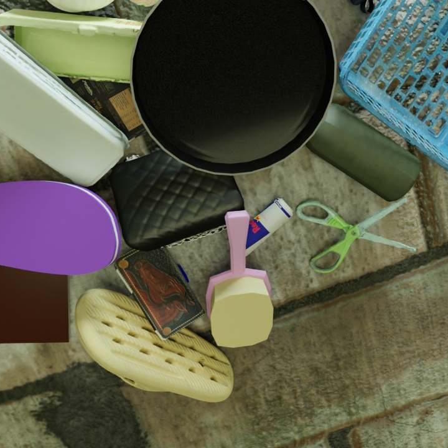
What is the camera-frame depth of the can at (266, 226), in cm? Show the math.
Opposite edges: (245, 251), (292, 210)
Real size across the line of sight ≈ 8.6 cm
Size in the image = √((292 − 245)² + (251 − 210)²) = 62 px
Focal length ≈ 570 px
Distance from the camera = focal length × real size / size in the image = 570 × 8.6 / 62 = 79.1 cm
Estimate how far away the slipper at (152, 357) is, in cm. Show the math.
Opposite edges: (74, 310), (230, 395)
Real size across the line of sight ≈ 23.8 cm
Size in the image = √((230 − 74)² + (395 − 310)²) = 178 px
Distance from the camera = focal length × real size / size in the image = 570 × 23.8 / 178 = 76.2 cm
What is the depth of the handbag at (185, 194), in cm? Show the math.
Opposite edges: (117, 214), (233, 177)
Real size across the line of sight ≈ 15.8 cm
Size in the image = √((233 − 117)² + (214 − 177)²) = 122 px
Distance from the camera = focal length × real size / size in the image = 570 × 15.8 / 122 = 73.8 cm
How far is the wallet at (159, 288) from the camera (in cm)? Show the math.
Opposite edges: (133, 249), (183, 328)
Real size across the line of sight ≈ 12.4 cm
Size in the image = √((183 − 133)² + (328 − 249)²) = 93 px
Distance from the camera = focal length × real size / size in the image = 570 × 12.4 / 93 = 76.0 cm
